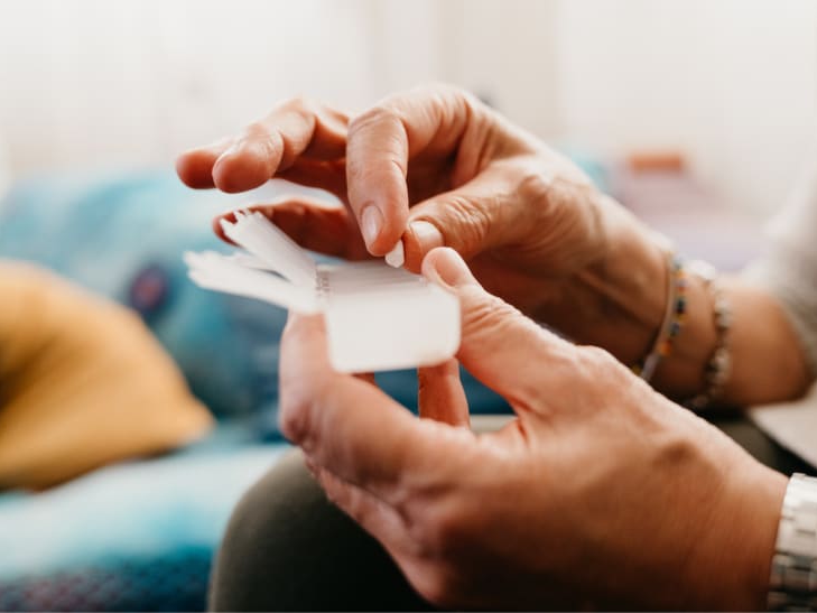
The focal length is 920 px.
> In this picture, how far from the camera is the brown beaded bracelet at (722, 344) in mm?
Roughly 391 mm.
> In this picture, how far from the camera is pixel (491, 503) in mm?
Roughly 213 mm.
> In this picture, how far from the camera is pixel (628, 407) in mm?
Roughly 232 mm.
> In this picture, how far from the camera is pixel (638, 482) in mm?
Roughly 228 mm.
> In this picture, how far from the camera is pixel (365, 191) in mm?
Roughly 276 mm.
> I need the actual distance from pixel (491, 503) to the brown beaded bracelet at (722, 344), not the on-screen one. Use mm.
Roughly 201 mm.
